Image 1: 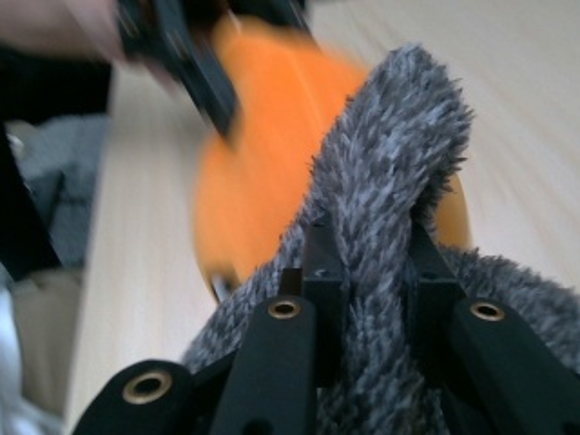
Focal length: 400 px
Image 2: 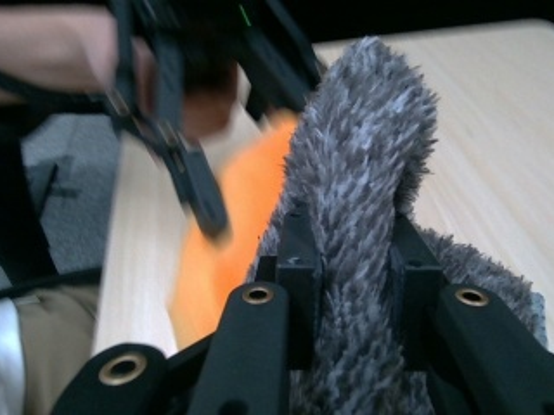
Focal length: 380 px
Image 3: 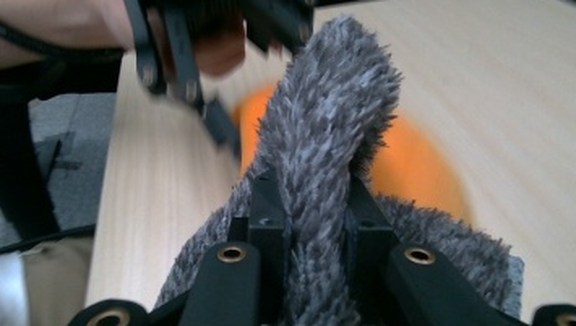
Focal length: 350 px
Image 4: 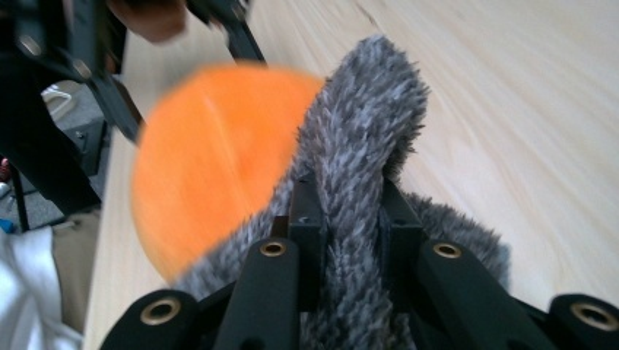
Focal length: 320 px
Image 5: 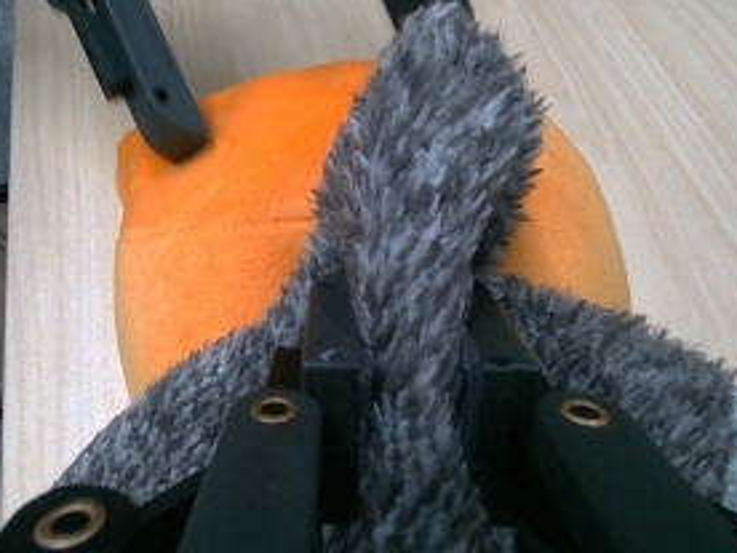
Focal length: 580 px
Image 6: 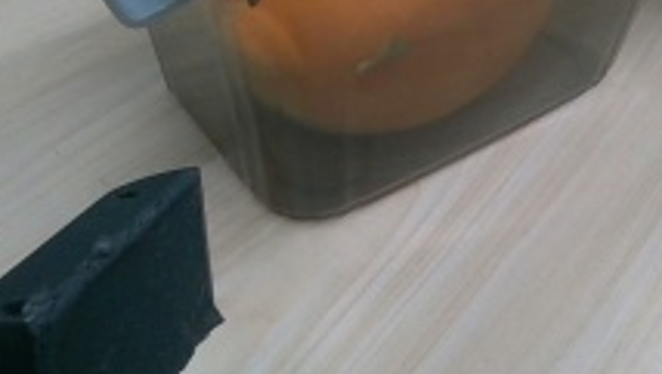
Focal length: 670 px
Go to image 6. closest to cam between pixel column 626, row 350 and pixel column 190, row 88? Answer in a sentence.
Of pixel column 190, row 88 and pixel column 626, row 350, the one nearer the lens is pixel column 626, row 350.
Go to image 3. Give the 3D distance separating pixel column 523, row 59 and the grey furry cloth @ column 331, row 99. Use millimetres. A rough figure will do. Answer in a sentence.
Pixel column 523, row 59 and the grey furry cloth @ column 331, row 99 sit about 416 mm from each other.
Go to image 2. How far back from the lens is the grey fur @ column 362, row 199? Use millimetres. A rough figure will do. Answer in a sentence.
The range from the camera to the grey fur @ column 362, row 199 is 78 mm.
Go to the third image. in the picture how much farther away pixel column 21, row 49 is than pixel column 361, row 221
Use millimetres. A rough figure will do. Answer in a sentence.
Pixel column 21, row 49 is more remote from the camera than pixel column 361, row 221 by 201 mm.
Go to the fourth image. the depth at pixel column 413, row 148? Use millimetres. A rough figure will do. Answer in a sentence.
The estimated depth of pixel column 413, row 148 from the camera is 222 mm.
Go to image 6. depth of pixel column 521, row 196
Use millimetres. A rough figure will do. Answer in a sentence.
The z-distance from the camera to pixel column 521, row 196 is 269 mm.
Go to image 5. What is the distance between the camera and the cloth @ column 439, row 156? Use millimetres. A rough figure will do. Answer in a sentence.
The estimated depth of the cloth @ column 439, row 156 from the camera is 88 mm.
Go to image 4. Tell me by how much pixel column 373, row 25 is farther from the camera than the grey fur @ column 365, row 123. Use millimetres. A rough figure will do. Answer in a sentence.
Compared with the grey fur @ column 365, row 123, pixel column 373, row 25 is farther from the lens by 239 mm.
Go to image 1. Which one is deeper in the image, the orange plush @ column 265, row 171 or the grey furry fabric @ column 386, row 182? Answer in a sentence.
For the grey furry fabric @ column 386, row 182 versus the orange plush @ column 265, row 171, the deeper object is the orange plush.
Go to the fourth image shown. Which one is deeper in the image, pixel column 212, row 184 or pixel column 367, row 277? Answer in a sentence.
Given pixel column 367, row 277 and pixel column 212, row 184, the farther one from the lens is pixel column 212, row 184.
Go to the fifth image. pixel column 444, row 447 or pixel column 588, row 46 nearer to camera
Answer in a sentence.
Checking pixel column 444, row 447 against pixel column 588, row 46, the one with less depth is pixel column 444, row 447.
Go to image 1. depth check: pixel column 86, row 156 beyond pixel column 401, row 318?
yep
